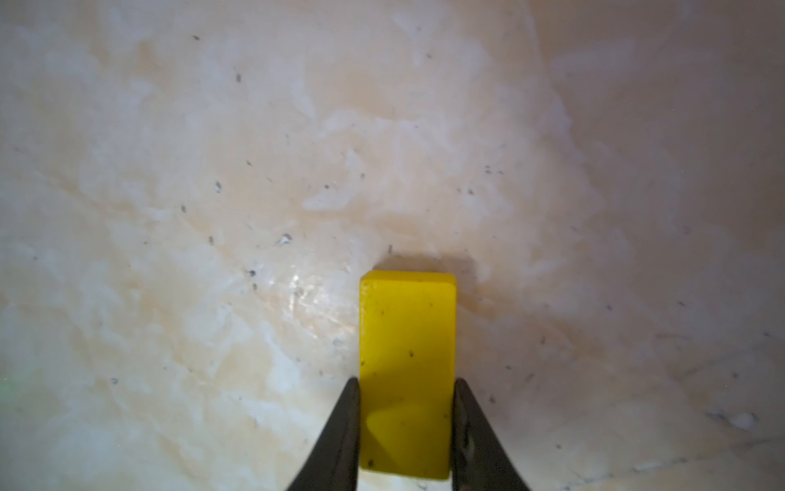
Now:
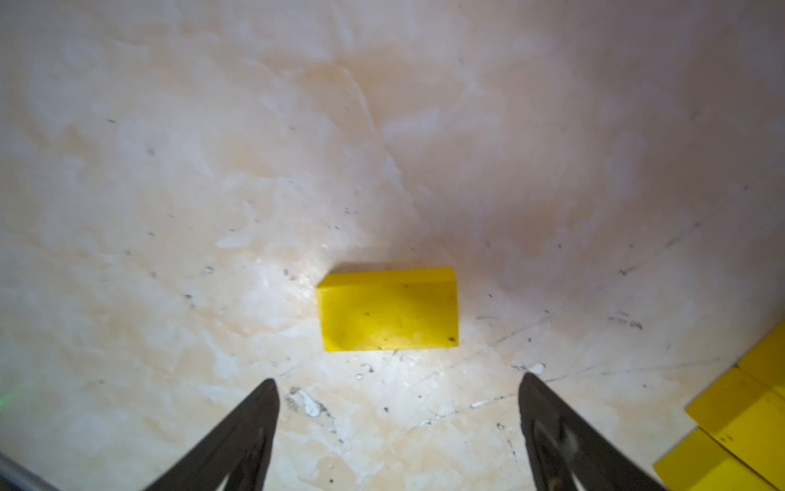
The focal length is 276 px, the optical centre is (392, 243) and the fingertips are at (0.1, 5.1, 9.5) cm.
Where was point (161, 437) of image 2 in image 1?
[179, 469]
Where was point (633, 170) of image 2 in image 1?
out of view
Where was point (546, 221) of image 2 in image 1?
[777, 205]
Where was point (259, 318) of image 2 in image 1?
[343, 310]
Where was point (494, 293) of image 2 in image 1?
[687, 302]
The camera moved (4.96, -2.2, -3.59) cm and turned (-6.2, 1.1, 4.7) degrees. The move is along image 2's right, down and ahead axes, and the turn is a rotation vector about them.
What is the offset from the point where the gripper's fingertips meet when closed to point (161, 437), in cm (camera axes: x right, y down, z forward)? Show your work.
Same point in image 1: (179, 469)
Lens distortion: small
Corrected for the turn = (179, 469) rotated by (6.2, -1.1, -4.7) degrees = (205, 441)
Shift in x = 205 - 161 = 44 px
Pixels from centre = 205 - 392 = -187 px
Depth = (focal length * move right - pixels from centre * move ahead) / shift = (276 * 4.96 - (-187) * (-3.59)) / 44 = (1368.96 - 671.33) / 44 = 697.63 / 44 = 15.9 cm
Right of the camera ≈ -13.4 cm
Down from the camera ≈ 10.5 cm
Offset = (right, down, depth) - fingertips = (-13.4, 10.5, 15.9) - (0.1, 5.1, 9.5) = (-13.5, 5.4, 6.4) cm
Would closing now pinch that exact spot? no
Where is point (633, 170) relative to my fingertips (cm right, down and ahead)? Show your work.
Same point in image 1: out of view, so can't triangulate
Depth ≈ 11.7 cm
Right of the camera ≈ 10.3 cm
Down from the camera ≈ -2.9 cm
Offset = (right, down, depth) - fingertips = (10.3, -2.9, 11.7) - (0.1, 5.1, 9.5) = (10.2, -8.0, 2.2) cm
Would closing now pinch that exact spot? no
